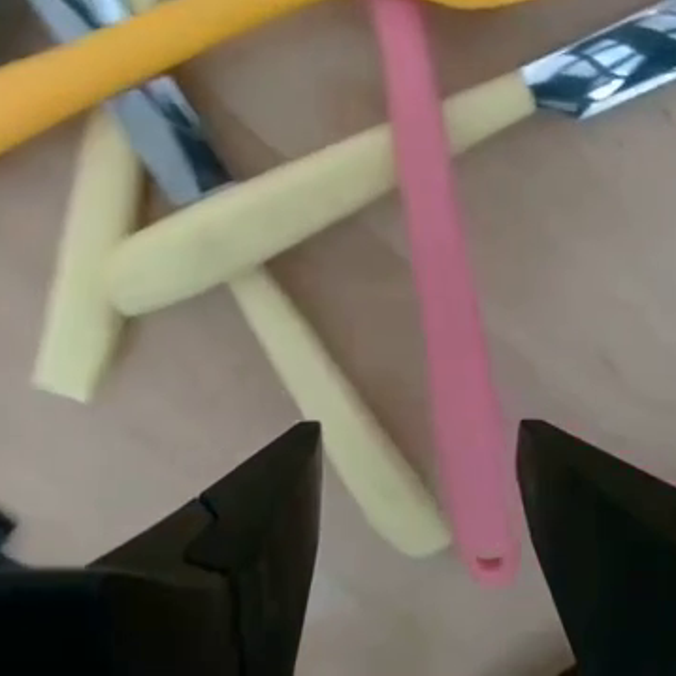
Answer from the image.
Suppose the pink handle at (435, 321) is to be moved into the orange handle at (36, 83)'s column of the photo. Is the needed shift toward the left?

yes

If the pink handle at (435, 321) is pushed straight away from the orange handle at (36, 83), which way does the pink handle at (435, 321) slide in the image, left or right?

right

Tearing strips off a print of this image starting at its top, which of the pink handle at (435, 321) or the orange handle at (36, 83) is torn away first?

the orange handle

